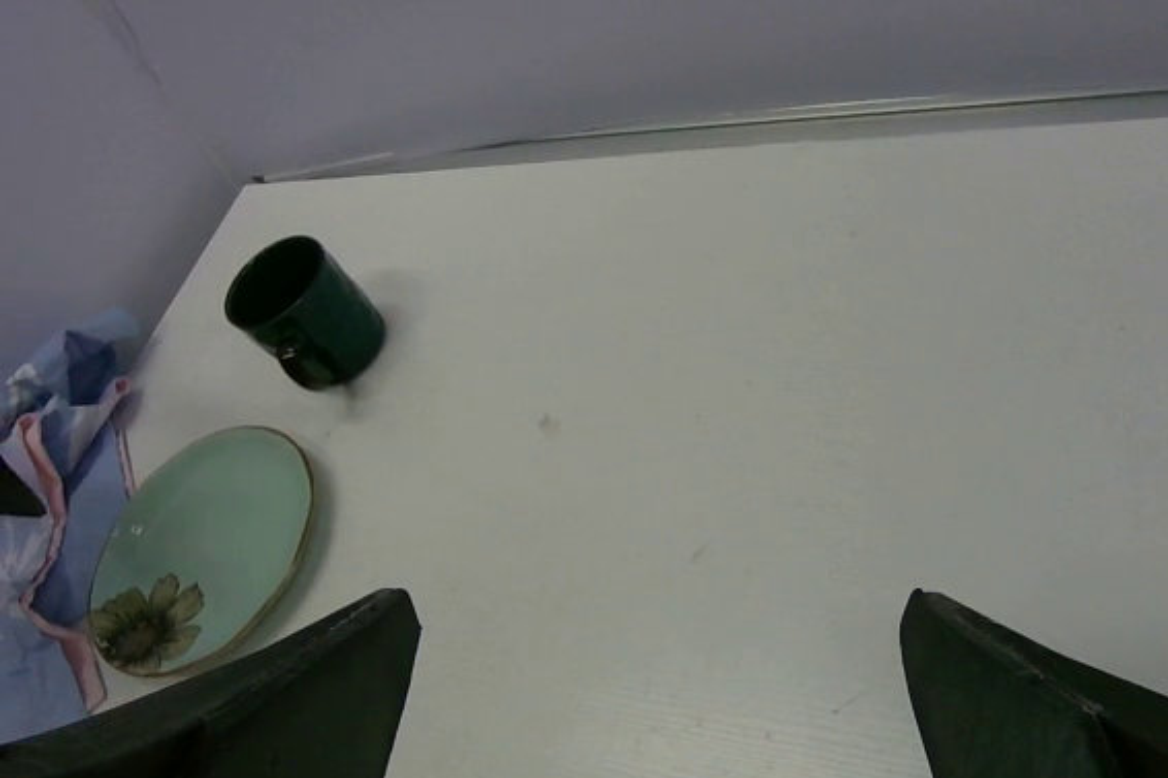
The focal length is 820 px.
Input: Compared with 4 cm, is the cup wider?
Output: Yes.
Input: camera frame: the location of the cloth @ (62, 444) relative to the cup @ (333, 310), as left/right, up/down, forward/back distances? Report lengths in centimeters. Round it.
Output: 27 to the left, 9 down, 9 forward
